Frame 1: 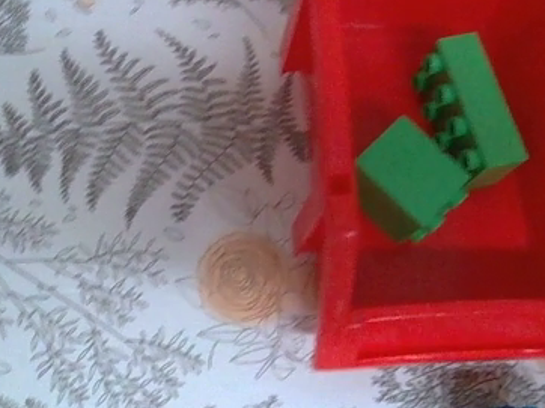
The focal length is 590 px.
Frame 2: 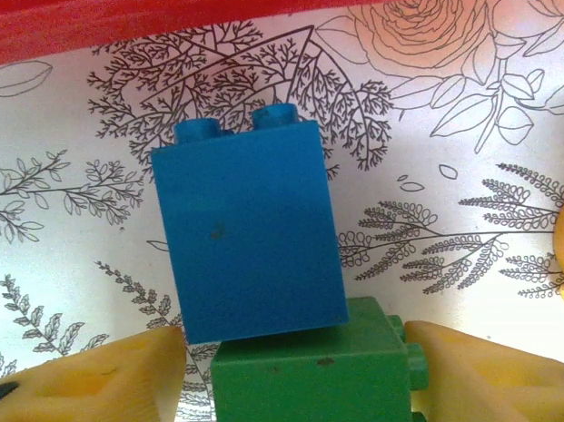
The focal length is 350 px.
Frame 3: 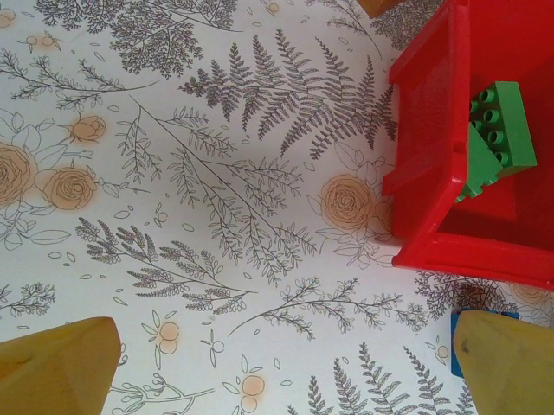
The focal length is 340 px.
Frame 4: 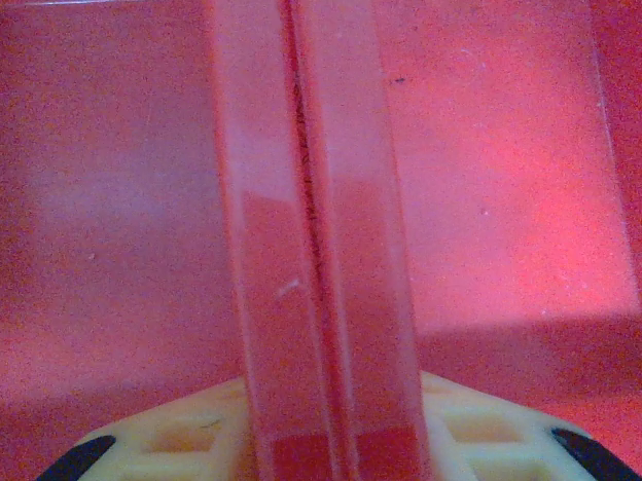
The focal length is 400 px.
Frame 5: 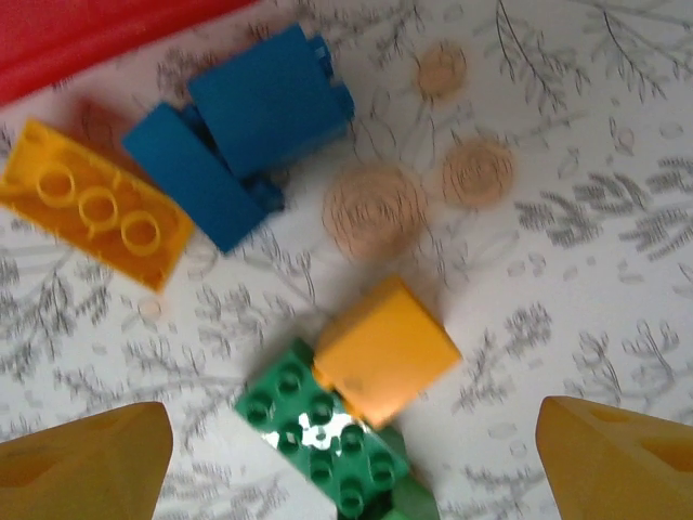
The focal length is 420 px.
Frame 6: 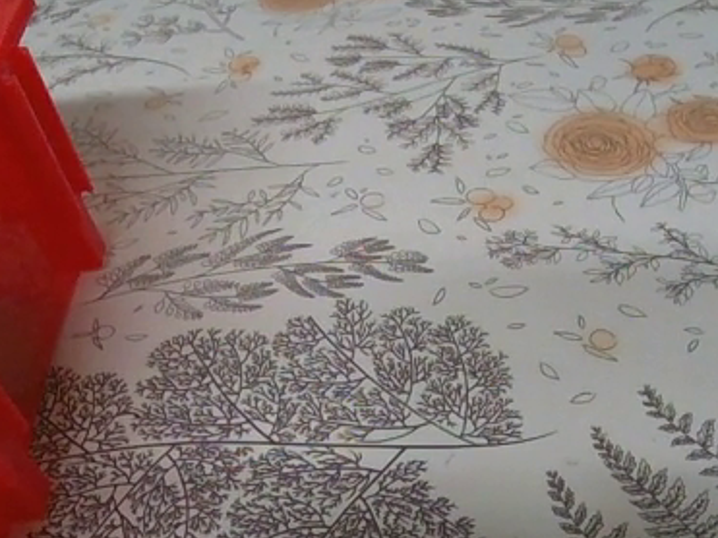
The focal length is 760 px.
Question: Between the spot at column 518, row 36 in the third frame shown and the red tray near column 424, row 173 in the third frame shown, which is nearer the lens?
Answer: The red tray near column 424, row 173 in the third frame shown

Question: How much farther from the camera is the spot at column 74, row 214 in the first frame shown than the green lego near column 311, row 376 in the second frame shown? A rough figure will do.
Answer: 7 inches

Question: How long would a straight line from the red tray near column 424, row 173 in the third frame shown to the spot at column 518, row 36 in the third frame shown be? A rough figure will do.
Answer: Approx. 5 inches

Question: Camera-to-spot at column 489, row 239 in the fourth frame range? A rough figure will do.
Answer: Approx. 5 inches

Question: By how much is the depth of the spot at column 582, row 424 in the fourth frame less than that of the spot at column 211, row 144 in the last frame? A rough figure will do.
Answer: 7 inches

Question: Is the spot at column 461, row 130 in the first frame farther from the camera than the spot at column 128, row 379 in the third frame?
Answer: Yes

